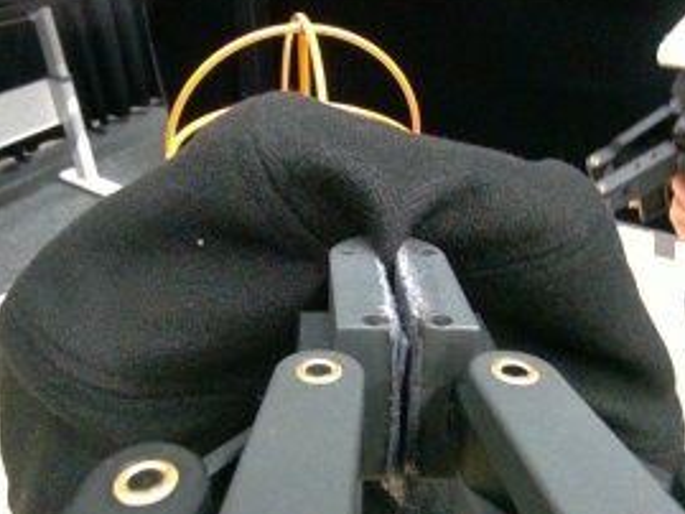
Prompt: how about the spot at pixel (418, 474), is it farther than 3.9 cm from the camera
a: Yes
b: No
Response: a

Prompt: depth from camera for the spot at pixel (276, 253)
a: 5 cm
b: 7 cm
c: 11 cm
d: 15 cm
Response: c

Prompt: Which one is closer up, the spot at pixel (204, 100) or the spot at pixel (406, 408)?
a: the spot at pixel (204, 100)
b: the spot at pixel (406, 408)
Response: b

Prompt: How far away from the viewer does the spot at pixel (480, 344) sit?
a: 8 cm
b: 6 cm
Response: a

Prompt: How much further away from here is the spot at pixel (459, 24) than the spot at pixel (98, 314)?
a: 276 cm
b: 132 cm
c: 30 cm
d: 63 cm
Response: b

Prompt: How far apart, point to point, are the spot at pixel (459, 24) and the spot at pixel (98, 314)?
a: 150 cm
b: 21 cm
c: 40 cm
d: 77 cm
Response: a

